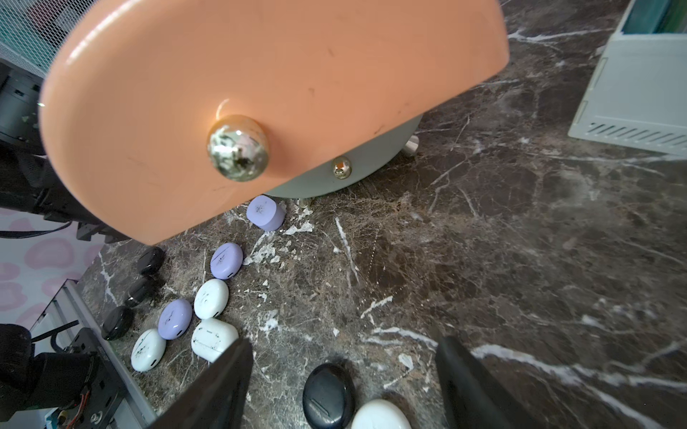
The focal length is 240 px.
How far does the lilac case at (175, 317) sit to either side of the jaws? 22.7 cm to the left to line up with the lilac case at (175, 317).
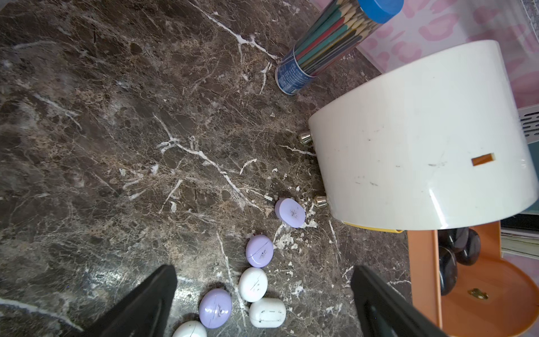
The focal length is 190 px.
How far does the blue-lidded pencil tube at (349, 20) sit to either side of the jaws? 10.4 cm to the right to line up with the blue-lidded pencil tube at (349, 20).
